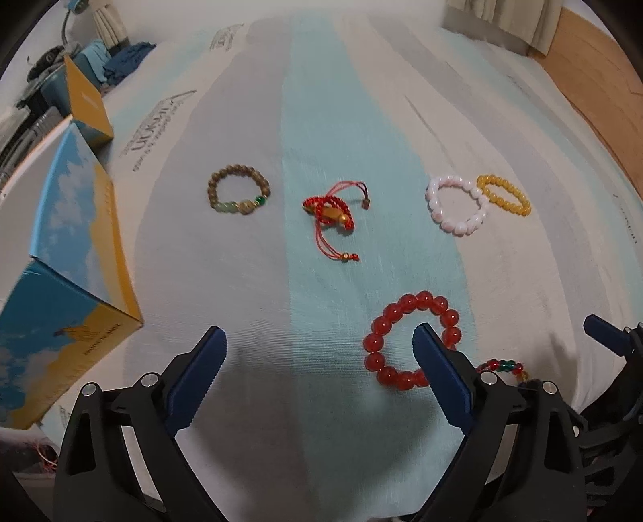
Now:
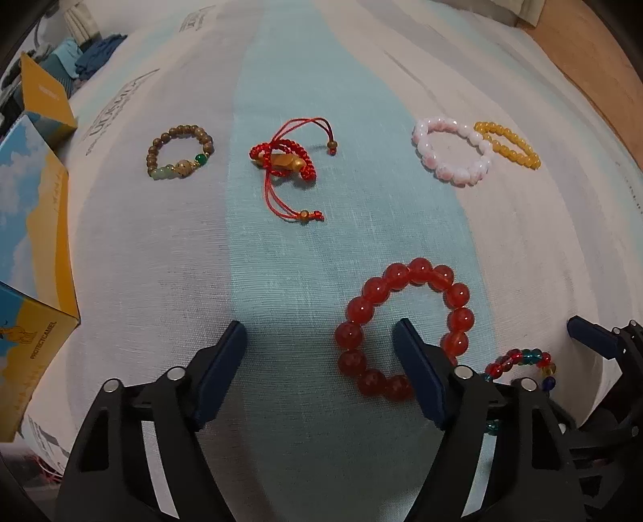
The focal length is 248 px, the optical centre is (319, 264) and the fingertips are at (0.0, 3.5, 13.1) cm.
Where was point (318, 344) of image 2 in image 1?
[352, 348]
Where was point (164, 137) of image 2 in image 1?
[222, 173]
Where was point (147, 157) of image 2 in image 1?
[208, 190]
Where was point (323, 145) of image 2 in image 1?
[359, 199]
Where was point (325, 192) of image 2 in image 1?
[360, 239]
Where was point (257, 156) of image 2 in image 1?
[310, 206]
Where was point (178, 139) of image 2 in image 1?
[235, 177]
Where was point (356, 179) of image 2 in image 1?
[382, 230]
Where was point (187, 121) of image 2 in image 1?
[240, 160]
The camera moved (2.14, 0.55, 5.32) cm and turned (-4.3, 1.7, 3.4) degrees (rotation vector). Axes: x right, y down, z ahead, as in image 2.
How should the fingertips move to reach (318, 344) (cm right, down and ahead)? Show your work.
In image 1: (352, 348)
Lens distortion: too large to triangulate
Estimated depth ≈ 11.3 cm
Right of the camera ≈ 0.0 cm
Down from the camera ≈ 3.8 cm
From the fingertips = (right, down, depth) − fingertips = (0.0, 3.8, 11.3) − (0.0, 3.5, 13.1) = (0.0, 0.3, -1.8) cm
Between the fingers? yes
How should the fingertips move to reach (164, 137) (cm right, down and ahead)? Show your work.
In image 1: (222, 173)
Lens distortion: too large to triangulate
Estimated depth ≈ 15.7 cm
Right of the camera ≈ -12.9 cm
Down from the camera ≈ -10.7 cm
From the fingertips = (right, down, depth) − fingertips = (-12.9, -10.7, 15.7) − (0.0, 3.5, 13.1) = (-12.9, -14.2, 2.6) cm
Between the fingers? no
